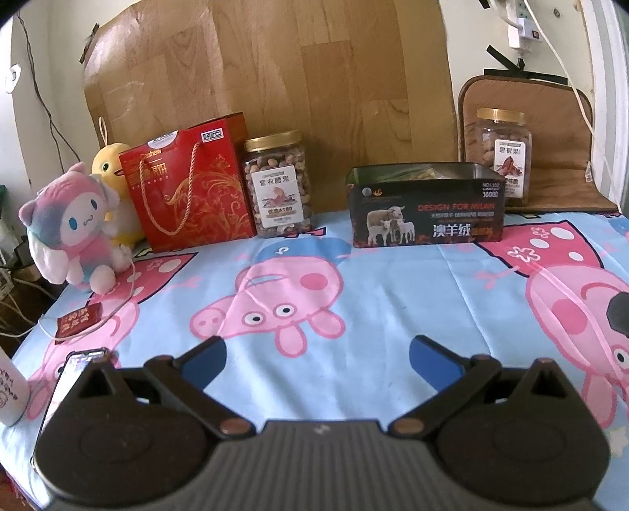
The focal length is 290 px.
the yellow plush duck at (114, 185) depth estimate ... 0.396 m
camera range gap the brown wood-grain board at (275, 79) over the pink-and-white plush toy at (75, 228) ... 0.129 m
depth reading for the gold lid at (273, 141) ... 0.378 m
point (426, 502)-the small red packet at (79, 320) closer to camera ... point (426, 502)
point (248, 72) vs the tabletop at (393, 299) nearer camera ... the tabletop at (393, 299)
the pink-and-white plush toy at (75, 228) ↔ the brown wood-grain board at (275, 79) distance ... 0.408 m
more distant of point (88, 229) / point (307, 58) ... point (307, 58)
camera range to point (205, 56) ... 0.401 m
